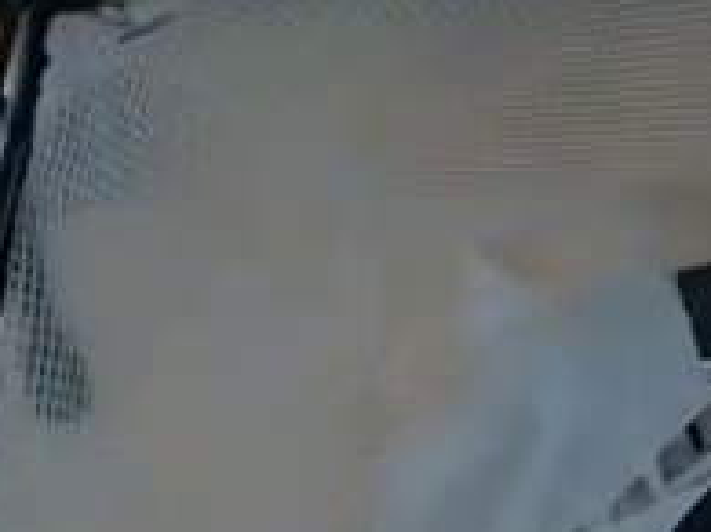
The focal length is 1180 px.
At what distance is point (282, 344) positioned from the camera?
0.697 feet

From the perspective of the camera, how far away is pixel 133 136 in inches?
8.21

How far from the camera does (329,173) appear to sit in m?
0.201

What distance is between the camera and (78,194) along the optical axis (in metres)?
0.212

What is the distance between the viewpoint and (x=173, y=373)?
21.3 cm

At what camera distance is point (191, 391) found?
0.698ft

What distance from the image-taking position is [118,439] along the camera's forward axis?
0.212 metres
